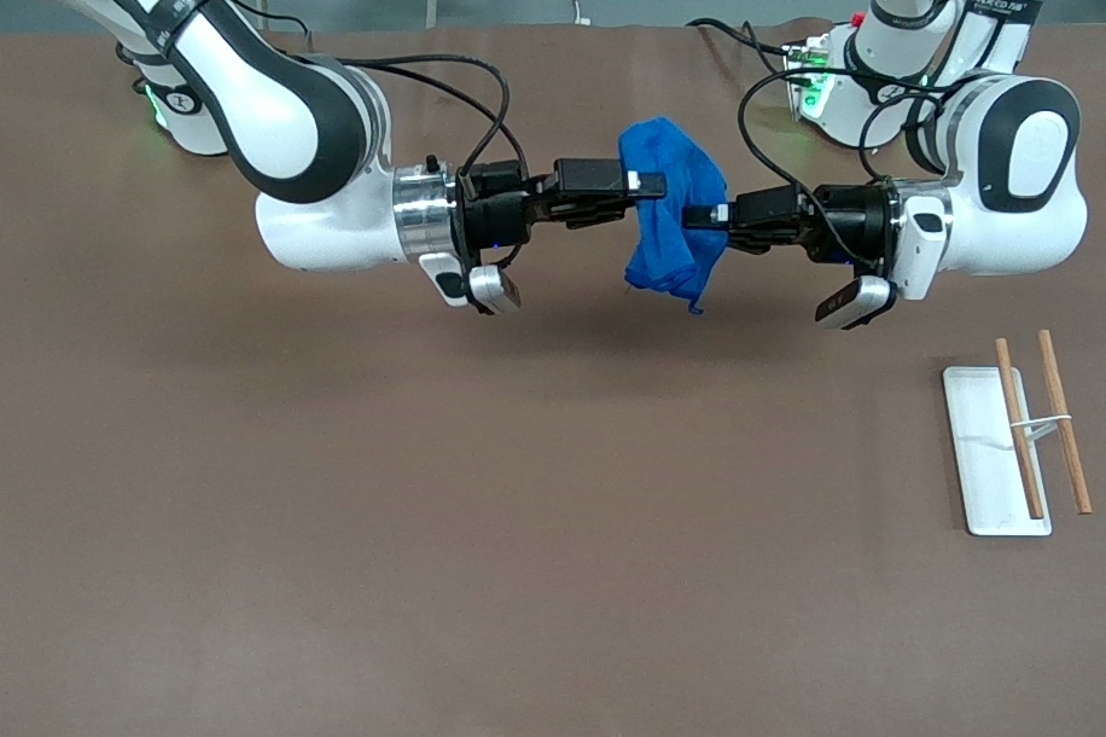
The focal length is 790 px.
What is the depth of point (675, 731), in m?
0.99
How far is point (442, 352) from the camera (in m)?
1.18
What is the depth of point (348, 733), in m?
0.99
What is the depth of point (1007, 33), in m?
0.75
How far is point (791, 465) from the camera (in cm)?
110.2
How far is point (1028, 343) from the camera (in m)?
1.16
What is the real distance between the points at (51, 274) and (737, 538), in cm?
111.4
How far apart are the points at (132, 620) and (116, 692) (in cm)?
9.0
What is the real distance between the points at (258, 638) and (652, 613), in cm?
51.9
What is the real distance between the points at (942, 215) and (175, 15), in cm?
63.9
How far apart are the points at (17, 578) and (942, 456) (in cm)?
128.5
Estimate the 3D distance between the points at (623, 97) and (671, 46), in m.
0.15
